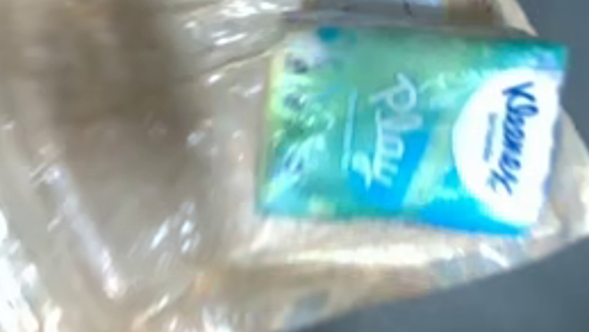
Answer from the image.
[request] Printed on a clear overhead transparency and flipped over, which side of the wipes packet seen at 412,110 would the crinkled wrapping show up on, left or right?
Options: left | right
[reply] right
[request] To tow the crinkled wrapping closer to the centre of the photo, which side of it should the rope be tied to, right or left?
Options: right | left
[reply] right
